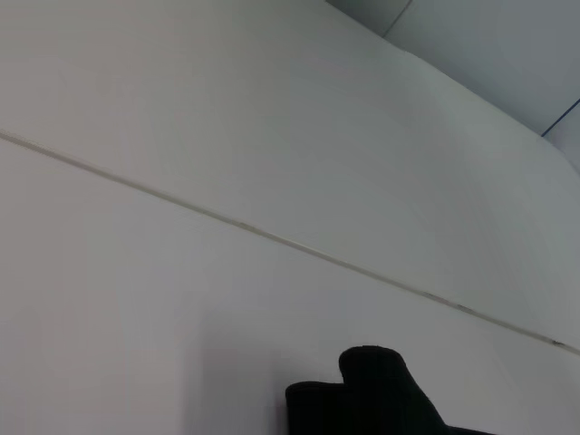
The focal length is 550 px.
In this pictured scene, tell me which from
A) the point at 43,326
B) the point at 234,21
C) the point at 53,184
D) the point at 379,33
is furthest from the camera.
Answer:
the point at 379,33

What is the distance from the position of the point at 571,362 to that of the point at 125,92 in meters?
0.379

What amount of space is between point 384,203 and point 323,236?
0.345 feet

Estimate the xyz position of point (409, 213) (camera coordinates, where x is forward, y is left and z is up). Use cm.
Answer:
(45.1, -10.3, 0.6)

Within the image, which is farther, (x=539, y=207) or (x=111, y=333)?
(x=539, y=207)

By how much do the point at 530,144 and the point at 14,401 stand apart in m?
0.918

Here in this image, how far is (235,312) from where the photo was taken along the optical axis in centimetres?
25.5

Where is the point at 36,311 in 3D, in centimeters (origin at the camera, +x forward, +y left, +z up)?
(19.9, 8.8, -3.2)

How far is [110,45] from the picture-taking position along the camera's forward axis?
1.177 ft

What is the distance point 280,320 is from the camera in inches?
10.62

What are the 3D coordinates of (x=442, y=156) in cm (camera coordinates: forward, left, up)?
(60.8, -17.5, 7.1)

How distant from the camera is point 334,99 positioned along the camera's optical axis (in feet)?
1.764

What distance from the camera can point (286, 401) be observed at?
0.761 feet

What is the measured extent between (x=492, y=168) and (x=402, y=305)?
1.352 ft

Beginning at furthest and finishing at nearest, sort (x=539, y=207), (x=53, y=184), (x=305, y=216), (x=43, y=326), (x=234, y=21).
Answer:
(x=539, y=207), (x=234, y=21), (x=305, y=216), (x=53, y=184), (x=43, y=326)

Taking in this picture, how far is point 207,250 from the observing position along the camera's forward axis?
0.274m

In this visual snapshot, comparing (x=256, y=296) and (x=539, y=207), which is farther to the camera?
(x=539, y=207)

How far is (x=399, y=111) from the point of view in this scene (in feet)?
2.072

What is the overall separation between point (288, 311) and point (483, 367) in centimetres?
14.9

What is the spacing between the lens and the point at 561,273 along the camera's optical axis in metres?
0.567

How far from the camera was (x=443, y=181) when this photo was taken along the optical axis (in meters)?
0.553

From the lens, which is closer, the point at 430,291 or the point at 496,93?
the point at 430,291

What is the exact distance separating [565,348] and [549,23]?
2.197ft
